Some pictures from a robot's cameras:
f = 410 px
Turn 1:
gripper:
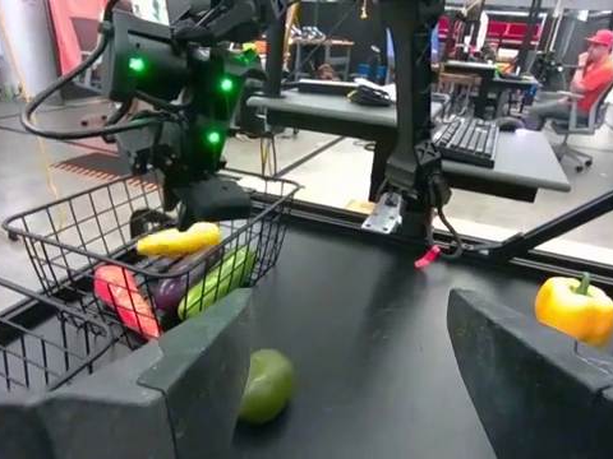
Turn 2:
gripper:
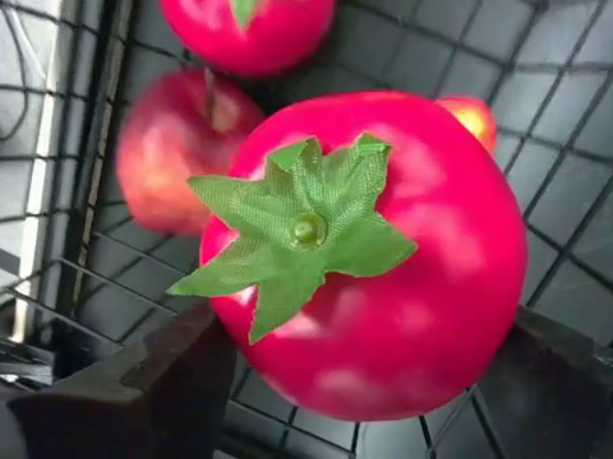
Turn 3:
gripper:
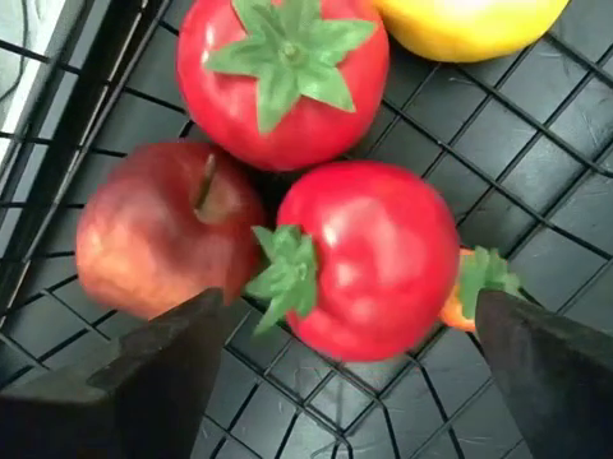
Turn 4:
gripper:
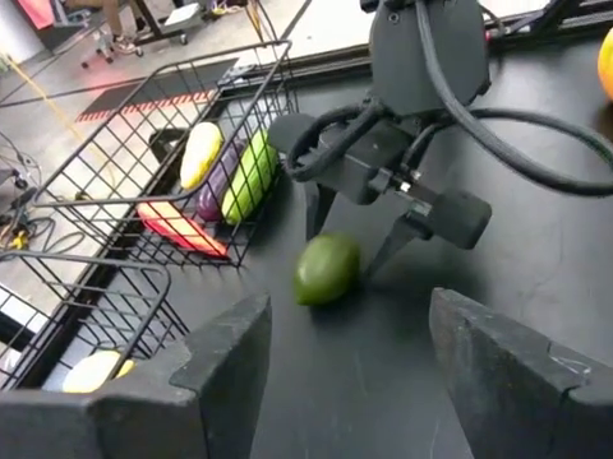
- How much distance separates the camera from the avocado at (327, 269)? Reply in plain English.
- Close to 353 mm.
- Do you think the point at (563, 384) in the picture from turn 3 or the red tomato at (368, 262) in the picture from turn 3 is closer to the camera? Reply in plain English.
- the point at (563, 384) in the picture from turn 3
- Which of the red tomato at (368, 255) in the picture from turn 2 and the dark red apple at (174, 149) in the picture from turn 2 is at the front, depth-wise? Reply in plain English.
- I'd say the red tomato.
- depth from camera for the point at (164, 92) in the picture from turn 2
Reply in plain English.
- The point at (164, 92) in the picture from turn 2 sits about 163 mm away.
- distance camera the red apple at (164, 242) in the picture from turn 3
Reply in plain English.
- Around 134 mm.
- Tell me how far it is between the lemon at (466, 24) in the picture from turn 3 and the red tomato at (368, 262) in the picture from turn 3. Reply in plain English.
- About 84 mm, straight-line.
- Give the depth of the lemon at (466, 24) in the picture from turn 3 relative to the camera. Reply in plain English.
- About 132 mm.
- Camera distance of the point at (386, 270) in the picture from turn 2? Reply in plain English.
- Close to 63 mm.
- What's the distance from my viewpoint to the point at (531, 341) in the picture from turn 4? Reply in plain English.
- Maybe 73 mm.
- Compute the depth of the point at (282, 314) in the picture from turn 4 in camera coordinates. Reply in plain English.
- Roughly 380 mm.
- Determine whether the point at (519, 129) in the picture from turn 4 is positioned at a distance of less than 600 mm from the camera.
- yes
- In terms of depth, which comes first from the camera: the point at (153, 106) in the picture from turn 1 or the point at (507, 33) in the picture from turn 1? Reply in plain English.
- The point at (153, 106) in the picture from turn 1 is closer to the camera.
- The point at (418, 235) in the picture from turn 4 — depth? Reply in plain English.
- 310 mm or so.
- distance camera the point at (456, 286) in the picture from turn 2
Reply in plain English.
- It's roughly 68 mm from the lens.
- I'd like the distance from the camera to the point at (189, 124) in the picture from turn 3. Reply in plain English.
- Estimated at 194 mm.
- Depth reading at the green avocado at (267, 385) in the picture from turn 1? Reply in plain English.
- Somewhere near 354 mm.
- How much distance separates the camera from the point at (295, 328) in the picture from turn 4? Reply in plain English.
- Around 366 mm.
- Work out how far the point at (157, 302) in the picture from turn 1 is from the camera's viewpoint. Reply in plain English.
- Around 479 mm.
